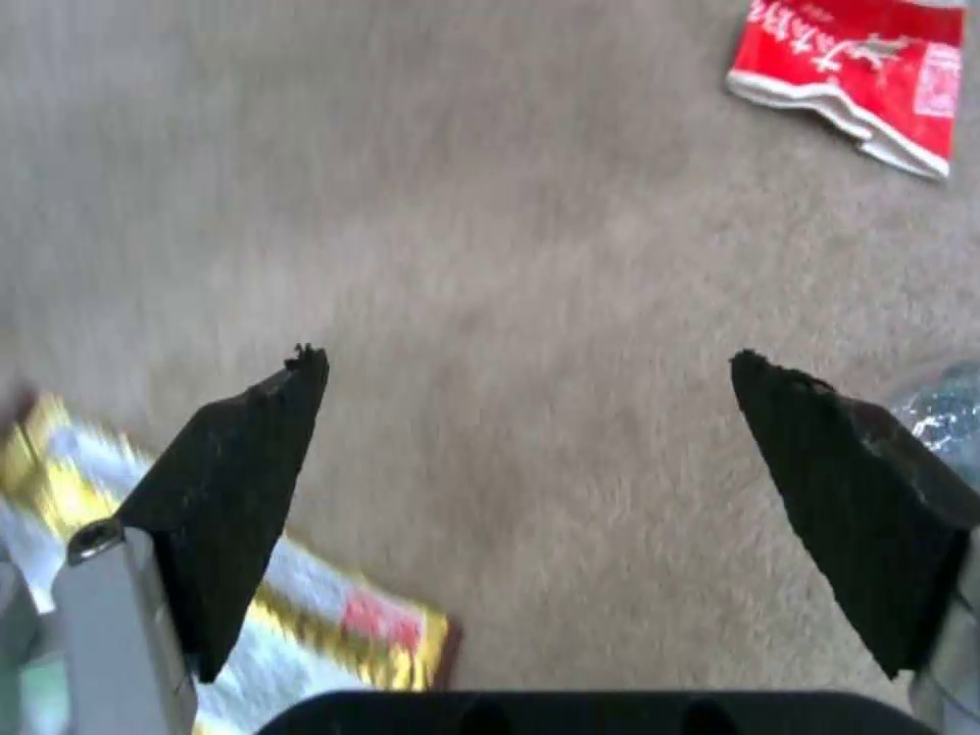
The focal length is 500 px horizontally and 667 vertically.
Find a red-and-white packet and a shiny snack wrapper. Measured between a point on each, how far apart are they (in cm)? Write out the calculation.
Red-and-white packet: pixel (858, 71), depth ~ 34.1 cm
Shiny snack wrapper: pixel (305, 624), depth ~ 19.7 cm
Gap in the image plane ~ 40.3 cm
Depth gap = 34.1 - 19.7 = 14.4 cm
Straight-line distance = sqrt(gap in the image plane**2 + depth gap**2) = sqrt(40.3**2 + 14.4**2) = 42.8 cm
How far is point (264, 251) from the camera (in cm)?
25.4
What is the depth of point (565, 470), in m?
0.245
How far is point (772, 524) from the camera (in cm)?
25.4
